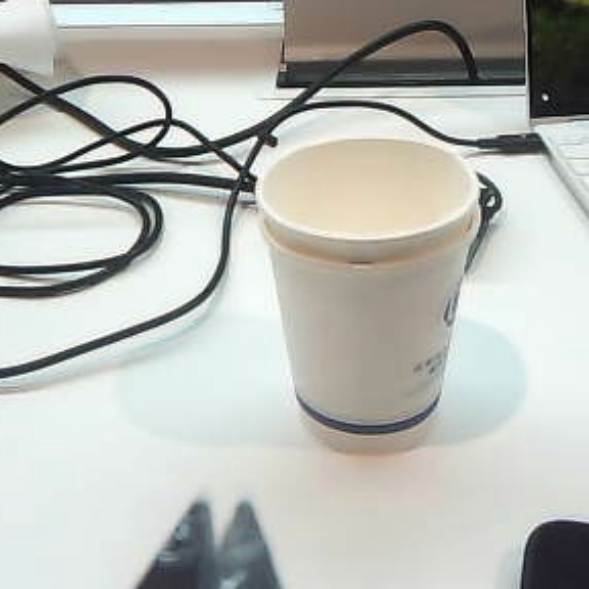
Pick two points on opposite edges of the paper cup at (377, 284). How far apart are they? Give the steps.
True size: about 10.7 cm
Endpoints: (377, 140), (377, 446)
Apparent size = 446 - 140 = 306 px
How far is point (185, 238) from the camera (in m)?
0.458
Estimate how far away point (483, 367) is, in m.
0.365
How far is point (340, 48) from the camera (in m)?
0.700
